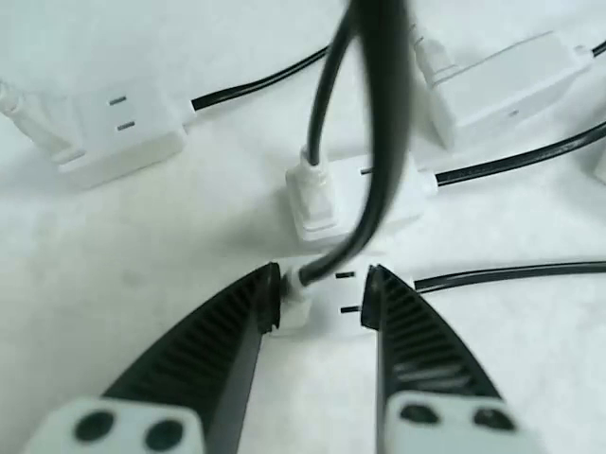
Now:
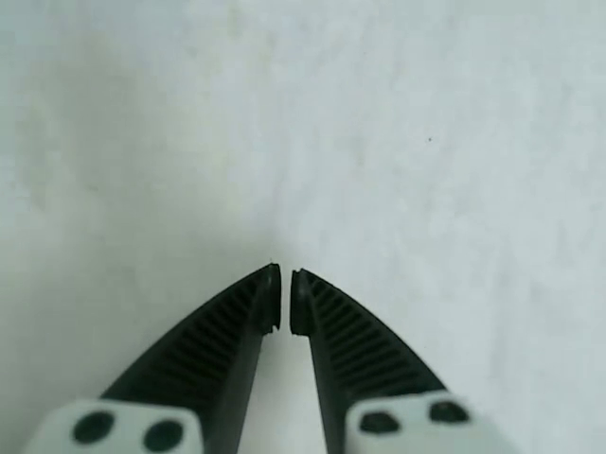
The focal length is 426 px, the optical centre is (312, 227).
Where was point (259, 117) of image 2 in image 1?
out of view
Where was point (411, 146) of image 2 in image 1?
out of view
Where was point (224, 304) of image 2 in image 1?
on the gripper
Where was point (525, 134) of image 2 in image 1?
out of view
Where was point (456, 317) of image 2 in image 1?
out of view
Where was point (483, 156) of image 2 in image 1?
out of view
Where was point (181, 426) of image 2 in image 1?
on the gripper
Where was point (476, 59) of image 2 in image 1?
out of view
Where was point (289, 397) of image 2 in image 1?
out of view
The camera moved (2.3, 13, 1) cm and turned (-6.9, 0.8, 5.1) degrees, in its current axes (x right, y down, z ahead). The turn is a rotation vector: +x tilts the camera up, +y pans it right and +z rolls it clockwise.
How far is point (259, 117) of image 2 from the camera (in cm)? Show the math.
In image 1: out of view, so can't triangulate
Depth ≈ 14.8 cm
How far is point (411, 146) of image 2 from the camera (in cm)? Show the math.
In image 1: out of view, so can't triangulate
Depth ≈ 14.6 cm
